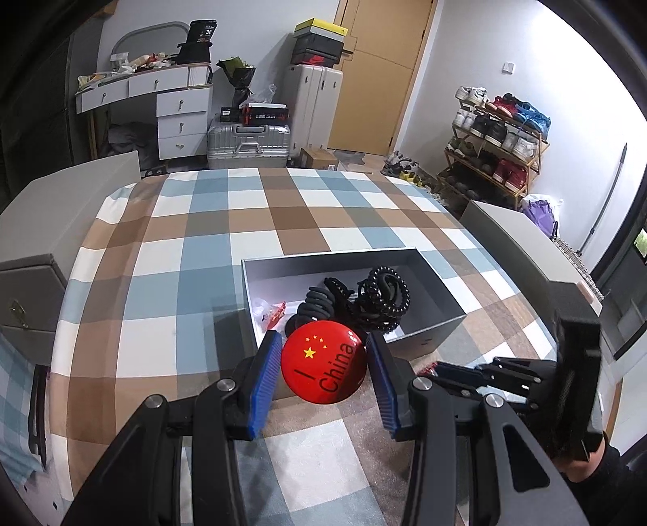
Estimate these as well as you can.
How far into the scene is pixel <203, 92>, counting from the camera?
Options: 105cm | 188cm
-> 105cm
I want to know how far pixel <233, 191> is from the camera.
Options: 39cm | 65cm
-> 39cm
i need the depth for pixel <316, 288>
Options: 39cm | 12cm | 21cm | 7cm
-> 21cm
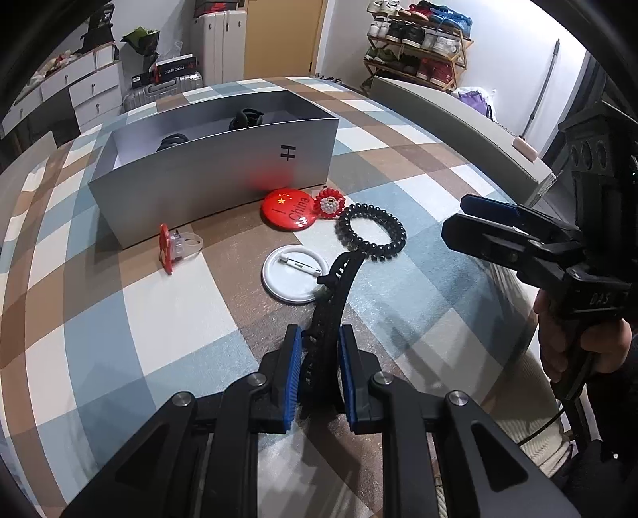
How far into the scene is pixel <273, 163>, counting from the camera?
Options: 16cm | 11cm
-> 16cm
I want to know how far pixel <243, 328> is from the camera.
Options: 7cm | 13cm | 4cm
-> 13cm
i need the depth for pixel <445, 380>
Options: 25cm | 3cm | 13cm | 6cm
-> 13cm
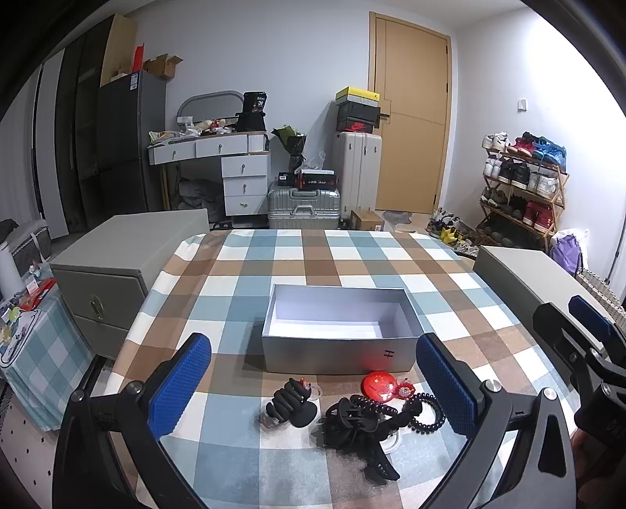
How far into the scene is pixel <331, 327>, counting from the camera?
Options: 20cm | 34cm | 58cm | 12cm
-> 34cm
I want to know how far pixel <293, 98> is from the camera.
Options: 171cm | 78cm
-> 171cm
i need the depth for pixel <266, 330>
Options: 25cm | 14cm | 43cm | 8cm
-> 25cm
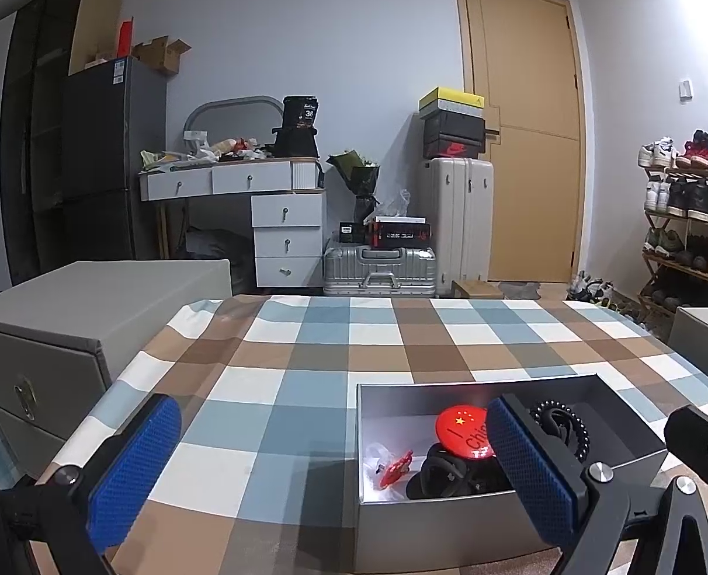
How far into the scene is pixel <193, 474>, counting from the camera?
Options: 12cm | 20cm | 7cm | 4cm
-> 20cm
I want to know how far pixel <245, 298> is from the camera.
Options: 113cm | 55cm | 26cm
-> 55cm
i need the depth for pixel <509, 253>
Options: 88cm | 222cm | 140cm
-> 222cm
